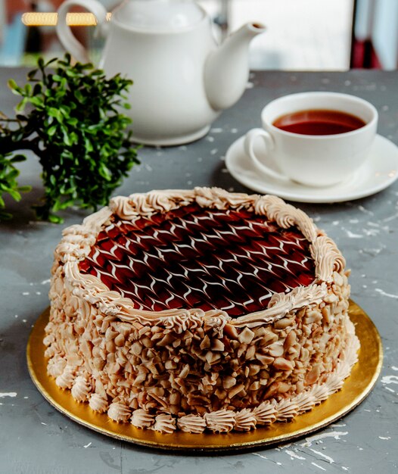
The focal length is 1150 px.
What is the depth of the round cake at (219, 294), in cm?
77.4
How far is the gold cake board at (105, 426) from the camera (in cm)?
76.8
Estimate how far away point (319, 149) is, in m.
0.978
